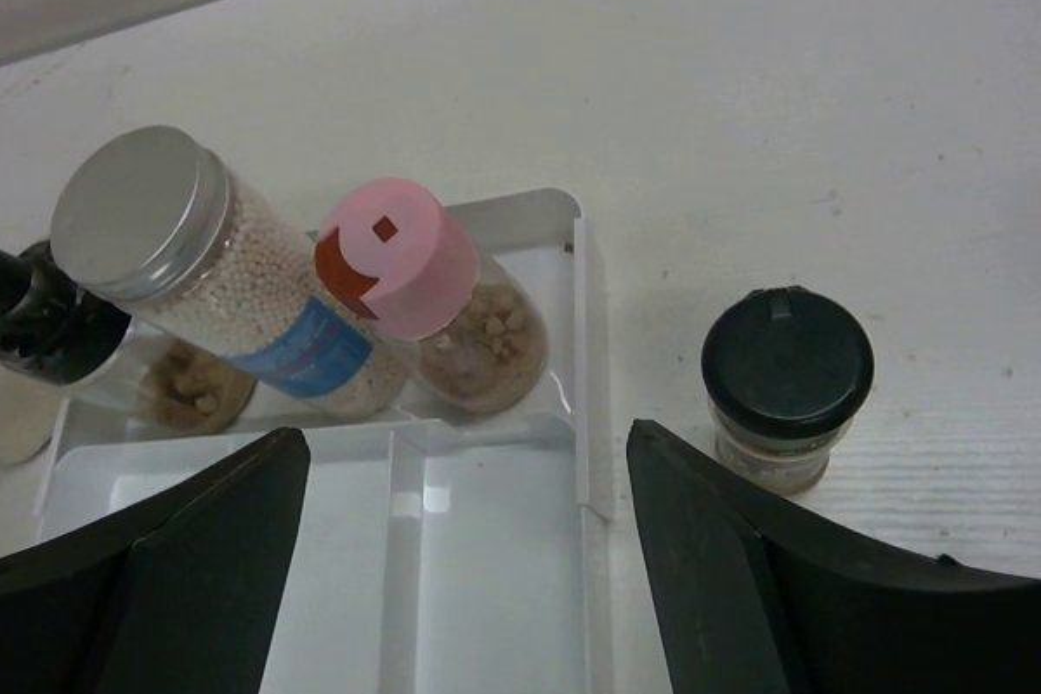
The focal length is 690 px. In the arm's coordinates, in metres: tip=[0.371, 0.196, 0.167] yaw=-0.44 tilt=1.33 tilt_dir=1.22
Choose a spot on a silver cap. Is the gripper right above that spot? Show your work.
Silver cap: pixel (141, 210)
Going straight down, the gripper lands at: (582, 529)
Error right in the picture: about -0.100 m
Error up in the picture: about 0.079 m
Picture right, in the arm's axes = (cos(yaw), sin(yaw)) = (cos(-0.44), sin(-0.44)) = (0.905, -0.426)
Picture up, in the arm's axes = (-sin(yaw), cos(yaw)) = (0.426, 0.905)
Move = error right * picture right + error up * picture up = -0.100 * (0.905, -0.426) + 0.079 * (0.426, 0.905) = (-0.057, 0.114) m
Target = tip + move = (0.371, 0.196) + (-0.057, 0.114) = (0.314, 0.310) m
Length of the move = sqrt((-0.057)^2 + 0.114^2) = 0.127 m
Lined up (within 0.02 m)? 0.127 >= 0.02, so no
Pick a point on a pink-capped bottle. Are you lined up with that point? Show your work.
Pink-capped bottle: pixel (399, 262)
Going straight down, the gripper lands at: (582, 529)
Error right in the picture: about -0.035 m
Error up in the picture: about 0.072 m
Picture right, in the arm's axes = (cos(yaw), sin(yaw)) = (cos(-0.44), sin(-0.44)) = (0.905, -0.426)
Picture up, in the arm's axes = (-sin(yaw), cos(yaw)) = (0.426, 0.905)
Move = error right * picture right + error up * picture up = -0.035 * (0.905, -0.426) + 0.072 * (0.426, 0.905) = (-0.001, 0.080) m
Target = tip + move = (0.371, 0.196) + (-0.001, 0.080) = (0.370, 0.276) m
Length of the move = sqrt((-0.001)^2 + 0.080^2) = 0.080 m
Lined up (within 0.02 m)? 0.080 >= 0.02, so no
